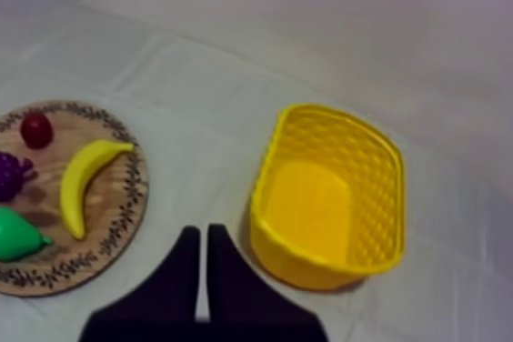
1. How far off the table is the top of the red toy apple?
4.3 centimeters
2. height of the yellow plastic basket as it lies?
10.9 centimeters
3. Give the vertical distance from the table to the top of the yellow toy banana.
3.8 centimeters
